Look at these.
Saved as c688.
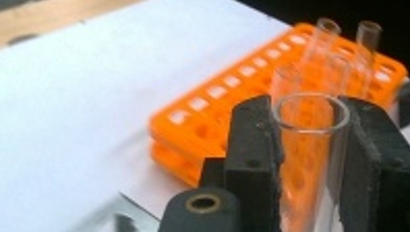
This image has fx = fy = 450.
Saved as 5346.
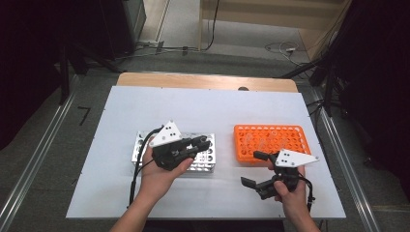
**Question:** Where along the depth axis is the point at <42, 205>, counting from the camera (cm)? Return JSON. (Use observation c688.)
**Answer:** {"estimate_cm": 30.4}

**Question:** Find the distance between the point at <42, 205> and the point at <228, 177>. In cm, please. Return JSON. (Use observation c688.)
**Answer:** {"estimate_cm": 25.4}

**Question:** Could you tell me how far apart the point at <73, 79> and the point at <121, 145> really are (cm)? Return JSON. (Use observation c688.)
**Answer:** {"estimate_cm": 10.1}

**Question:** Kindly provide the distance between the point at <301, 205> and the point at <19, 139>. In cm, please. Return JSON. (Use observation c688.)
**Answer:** {"estimate_cm": 30.5}

